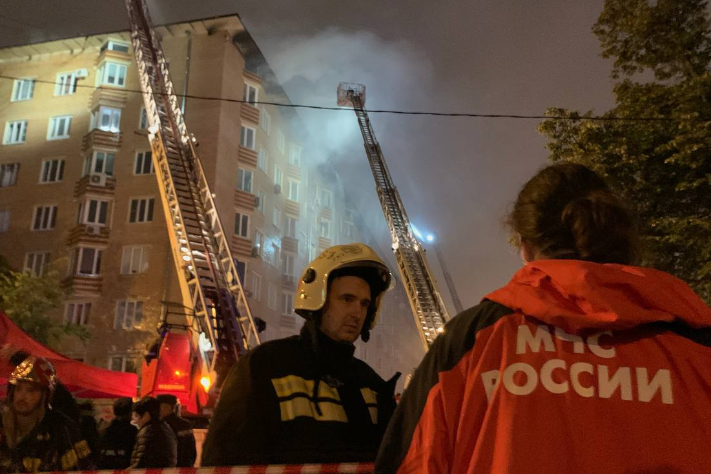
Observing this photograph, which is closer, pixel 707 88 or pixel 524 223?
pixel 524 223

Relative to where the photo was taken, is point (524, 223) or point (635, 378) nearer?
point (635, 378)

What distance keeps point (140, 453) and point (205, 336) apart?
26.5ft

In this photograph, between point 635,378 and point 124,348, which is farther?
point 124,348

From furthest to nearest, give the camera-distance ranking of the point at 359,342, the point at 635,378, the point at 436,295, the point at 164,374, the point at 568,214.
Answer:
1. the point at 359,342
2. the point at 436,295
3. the point at 164,374
4. the point at 568,214
5. the point at 635,378

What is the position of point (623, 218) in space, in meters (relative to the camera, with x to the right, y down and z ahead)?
(0.69, -0.05, 1.50)

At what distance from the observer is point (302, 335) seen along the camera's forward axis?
8.94 feet

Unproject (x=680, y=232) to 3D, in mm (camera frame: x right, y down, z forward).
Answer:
(6047, -88, 10767)

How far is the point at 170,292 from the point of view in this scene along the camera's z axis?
23.6 meters

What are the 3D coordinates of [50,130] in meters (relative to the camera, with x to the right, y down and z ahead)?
(-15.18, -5.29, 28.35)

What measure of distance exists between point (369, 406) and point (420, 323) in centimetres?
1782

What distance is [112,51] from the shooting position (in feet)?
91.4

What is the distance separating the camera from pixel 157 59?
20.7m

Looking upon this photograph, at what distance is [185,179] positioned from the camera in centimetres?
1669

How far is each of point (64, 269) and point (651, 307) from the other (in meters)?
27.6

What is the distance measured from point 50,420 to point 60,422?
63 millimetres

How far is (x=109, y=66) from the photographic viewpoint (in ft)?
91.6

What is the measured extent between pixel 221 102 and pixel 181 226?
12.9 metres

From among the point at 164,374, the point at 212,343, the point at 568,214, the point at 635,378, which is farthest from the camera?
the point at 212,343

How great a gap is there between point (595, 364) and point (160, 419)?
4922 mm

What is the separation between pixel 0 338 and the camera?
24.6 ft

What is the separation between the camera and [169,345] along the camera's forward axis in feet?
35.2

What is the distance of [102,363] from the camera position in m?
23.6
